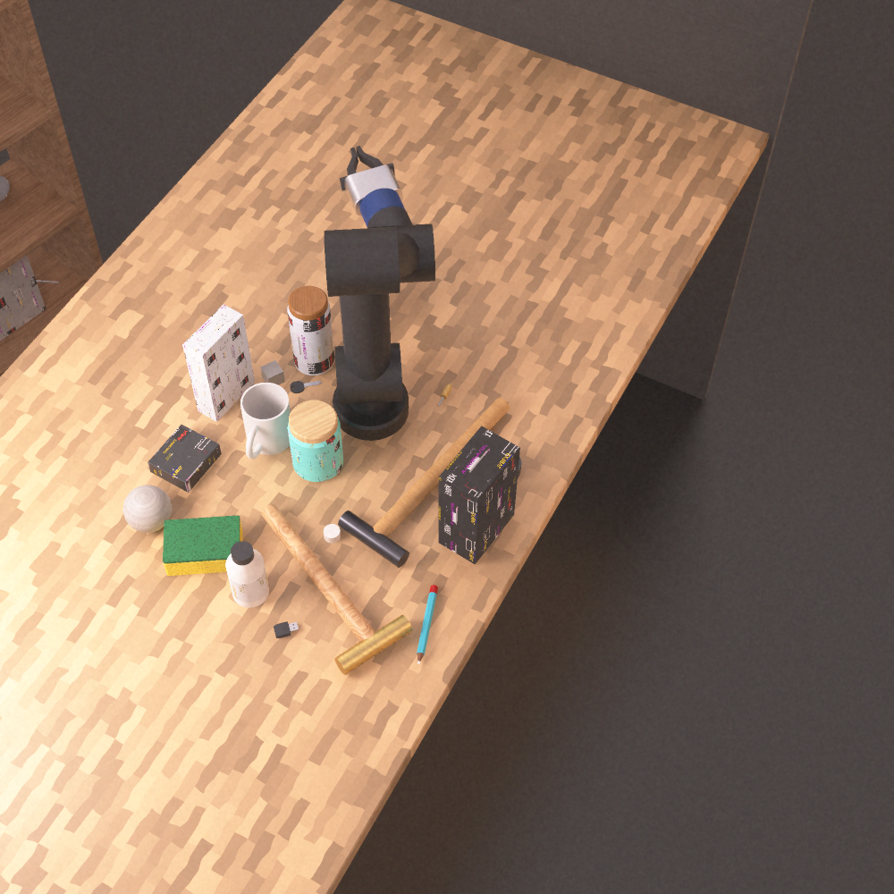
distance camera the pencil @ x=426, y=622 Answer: 190 cm
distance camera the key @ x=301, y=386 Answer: 214 cm
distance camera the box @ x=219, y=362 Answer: 202 cm
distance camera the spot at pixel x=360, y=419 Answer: 206 cm
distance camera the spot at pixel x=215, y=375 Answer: 202 cm
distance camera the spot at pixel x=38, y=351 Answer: 218 cm
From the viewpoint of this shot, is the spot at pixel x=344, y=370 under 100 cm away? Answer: No
